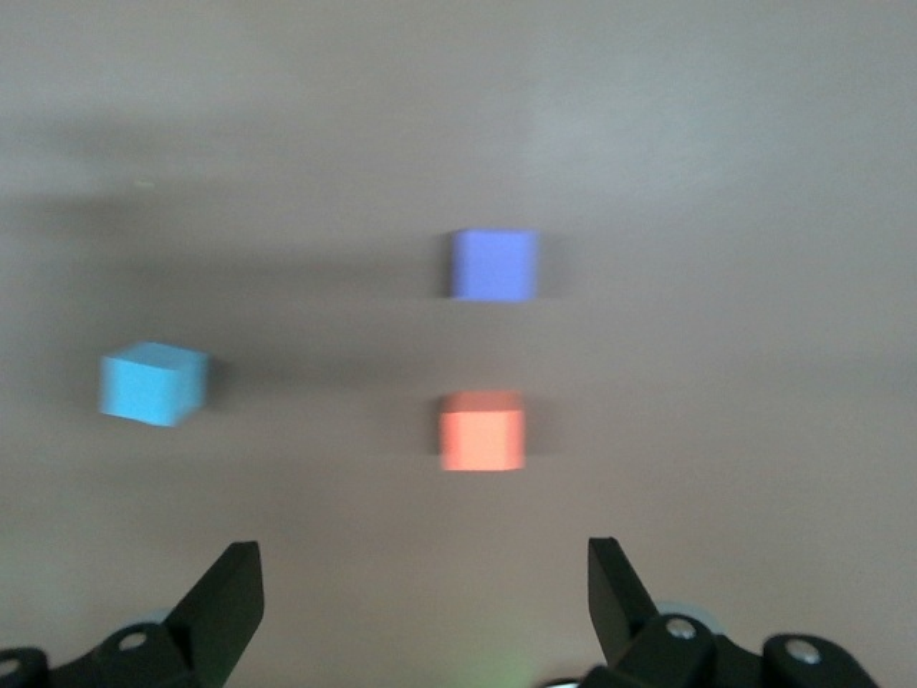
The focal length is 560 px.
Q: Can you see the orange block?
A: yes
Q: From the fingertips, how would one move along the gripper's axes to arrive at the purple block at x=495, y=264 (mm)? A rough figure will do. Count left and down and forward as positive.
A: (-43, -93, +334)
